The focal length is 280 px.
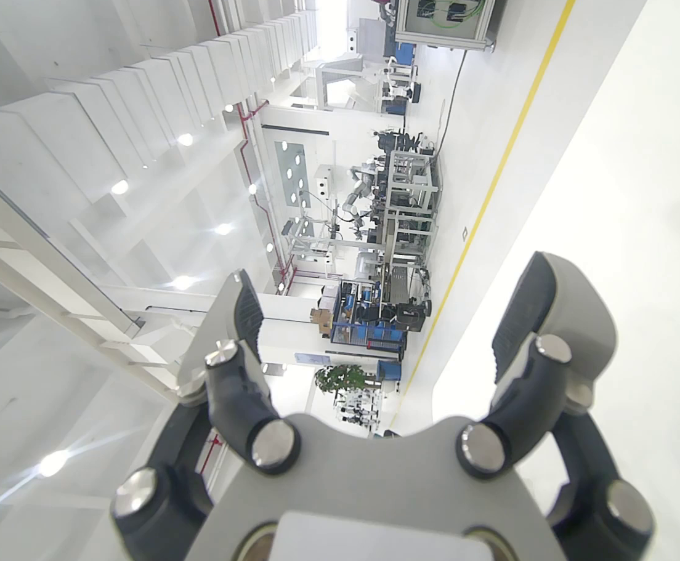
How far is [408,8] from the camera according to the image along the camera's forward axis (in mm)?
2193

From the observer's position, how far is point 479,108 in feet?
7.833

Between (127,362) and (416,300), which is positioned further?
(127,362)

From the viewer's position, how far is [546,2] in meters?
1.355

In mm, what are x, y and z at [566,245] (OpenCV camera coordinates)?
(265, -41, 280)

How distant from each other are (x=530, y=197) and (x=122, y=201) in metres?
4.547

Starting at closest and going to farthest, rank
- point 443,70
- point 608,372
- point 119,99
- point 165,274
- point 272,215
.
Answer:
1. point 608,372
2. point 119,99
3. point 443,70
4. point 165,274
5. point 272,215

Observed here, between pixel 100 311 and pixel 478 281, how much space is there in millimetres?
4734

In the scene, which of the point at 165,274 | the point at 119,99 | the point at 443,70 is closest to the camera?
the point at 119,99

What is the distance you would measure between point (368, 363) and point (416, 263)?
244.3cm

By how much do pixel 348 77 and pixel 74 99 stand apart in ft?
13.747

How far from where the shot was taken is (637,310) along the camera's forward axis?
0.197 metres

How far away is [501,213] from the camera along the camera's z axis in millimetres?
1910

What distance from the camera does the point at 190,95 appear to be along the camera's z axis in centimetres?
347.6

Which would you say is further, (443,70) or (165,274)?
(165,274)

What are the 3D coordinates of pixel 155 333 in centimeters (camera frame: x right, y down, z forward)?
(-275.1, 75.5, 480.0)

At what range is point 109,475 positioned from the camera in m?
5.503

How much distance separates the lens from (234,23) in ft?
13.445

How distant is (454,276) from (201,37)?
16.474 feet

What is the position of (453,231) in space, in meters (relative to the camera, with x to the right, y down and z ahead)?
(1.380, -0.602, 3.097)

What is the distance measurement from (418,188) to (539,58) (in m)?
2.364

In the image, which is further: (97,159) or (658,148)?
(97,159)

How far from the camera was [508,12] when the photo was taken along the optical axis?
183.6cm
